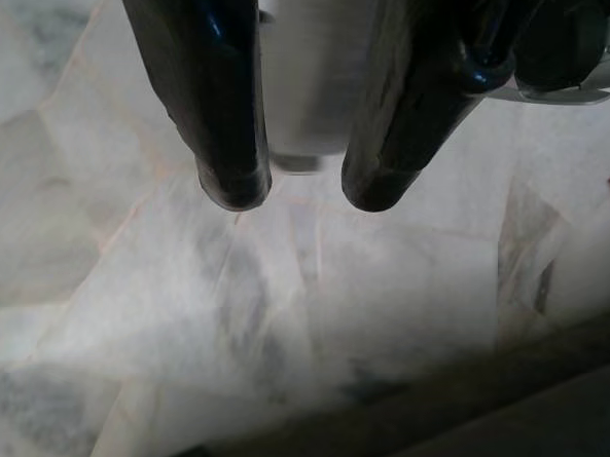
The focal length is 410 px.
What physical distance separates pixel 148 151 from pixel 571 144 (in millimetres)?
727

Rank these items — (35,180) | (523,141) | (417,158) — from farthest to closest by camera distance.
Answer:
(523,141), (35,180), (417,158)

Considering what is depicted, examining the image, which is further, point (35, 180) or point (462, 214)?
point (462, 214)

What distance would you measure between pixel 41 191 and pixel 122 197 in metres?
0.109

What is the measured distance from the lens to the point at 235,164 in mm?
73

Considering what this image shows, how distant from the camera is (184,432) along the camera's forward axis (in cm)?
65.6

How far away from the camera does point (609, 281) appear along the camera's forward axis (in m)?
0.800

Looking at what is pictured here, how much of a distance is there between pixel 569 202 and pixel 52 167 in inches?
34.28

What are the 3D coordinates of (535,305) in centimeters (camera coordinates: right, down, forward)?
(44.4, 14.9, 77.9)

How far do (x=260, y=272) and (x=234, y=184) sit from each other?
0.567 m

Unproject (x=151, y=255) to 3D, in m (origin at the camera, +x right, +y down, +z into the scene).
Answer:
(-0.228, 0.040, 0.602)

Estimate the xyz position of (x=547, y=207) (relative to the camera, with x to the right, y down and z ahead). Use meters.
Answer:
(0.449, -0.038, 0.744)

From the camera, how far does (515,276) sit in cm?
75.9

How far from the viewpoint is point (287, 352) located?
2.211 ft

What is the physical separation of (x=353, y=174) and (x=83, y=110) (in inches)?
23.28

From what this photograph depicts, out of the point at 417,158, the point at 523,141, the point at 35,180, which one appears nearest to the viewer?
the point at 417,158

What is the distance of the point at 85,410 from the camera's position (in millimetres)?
610

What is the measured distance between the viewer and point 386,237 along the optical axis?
68.2cm

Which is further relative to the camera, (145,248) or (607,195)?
(607,195)

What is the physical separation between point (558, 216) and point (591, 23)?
1.935ft

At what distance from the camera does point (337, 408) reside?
2.397 feet

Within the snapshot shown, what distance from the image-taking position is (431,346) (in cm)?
75.9

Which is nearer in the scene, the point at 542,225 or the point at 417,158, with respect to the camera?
the point at 417,158
